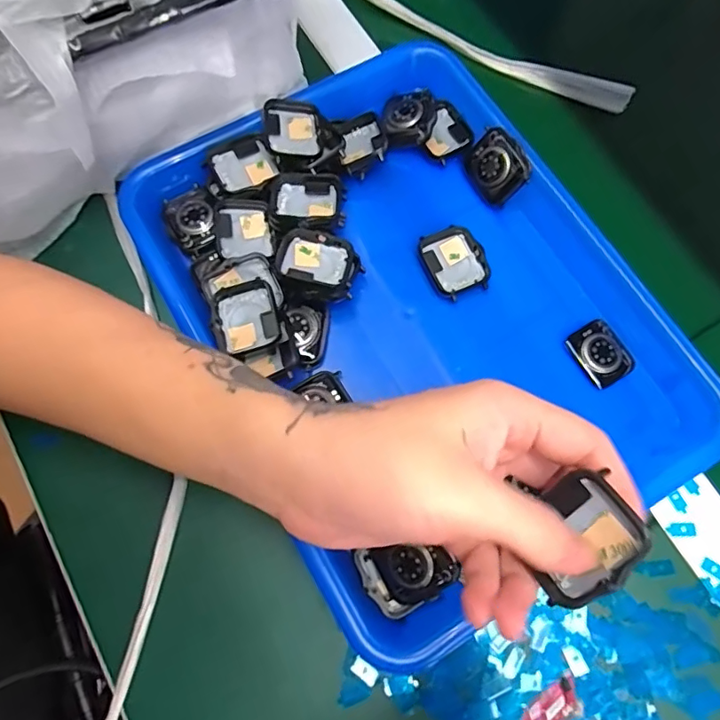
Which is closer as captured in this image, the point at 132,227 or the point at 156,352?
the point at 156,352

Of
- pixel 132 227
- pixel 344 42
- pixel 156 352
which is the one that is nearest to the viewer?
pixel 156 352

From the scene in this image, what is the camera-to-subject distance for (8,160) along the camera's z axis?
282 mm

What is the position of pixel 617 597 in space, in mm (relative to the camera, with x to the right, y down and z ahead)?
(144, 133, 287)

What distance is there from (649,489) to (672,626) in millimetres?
77

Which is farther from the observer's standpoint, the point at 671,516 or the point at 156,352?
the point at 671,516

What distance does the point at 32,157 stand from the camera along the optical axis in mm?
291

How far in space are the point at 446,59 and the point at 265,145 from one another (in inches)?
5.60

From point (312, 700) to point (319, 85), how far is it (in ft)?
1.224

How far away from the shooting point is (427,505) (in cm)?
17.2

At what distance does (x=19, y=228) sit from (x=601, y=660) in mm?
425

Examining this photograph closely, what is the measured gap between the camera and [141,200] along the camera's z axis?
33.5cm

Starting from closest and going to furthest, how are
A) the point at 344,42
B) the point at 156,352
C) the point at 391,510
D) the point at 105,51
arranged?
the point at 391,510, the point at 156,352, the point at 105,51, the point at 344,42

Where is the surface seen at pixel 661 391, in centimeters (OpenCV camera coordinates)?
(18.0, 1.9, 30.6)

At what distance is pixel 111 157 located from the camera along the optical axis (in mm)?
324

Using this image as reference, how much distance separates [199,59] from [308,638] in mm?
315

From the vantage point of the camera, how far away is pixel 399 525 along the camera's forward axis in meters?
0.175

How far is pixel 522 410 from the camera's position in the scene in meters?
0.198

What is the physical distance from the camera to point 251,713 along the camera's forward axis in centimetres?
27.6

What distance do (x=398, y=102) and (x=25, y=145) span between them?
229mm

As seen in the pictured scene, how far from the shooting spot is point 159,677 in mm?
279

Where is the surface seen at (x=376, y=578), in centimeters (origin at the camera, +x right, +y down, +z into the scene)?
(0.9, 11.9, 28.4)

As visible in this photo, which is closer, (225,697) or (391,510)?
(391,510)
